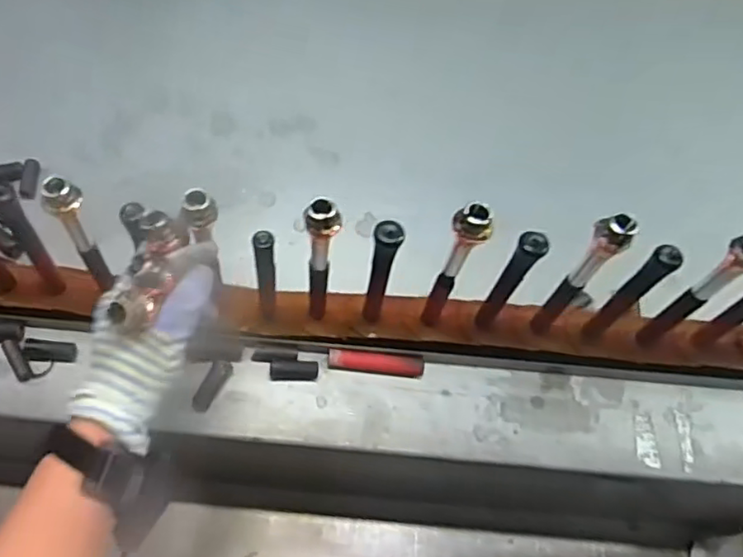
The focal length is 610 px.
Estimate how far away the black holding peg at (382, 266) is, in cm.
51.6
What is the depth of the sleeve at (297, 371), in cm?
58.1
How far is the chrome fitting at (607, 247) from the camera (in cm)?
46.5
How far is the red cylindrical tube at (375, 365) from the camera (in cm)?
58.2
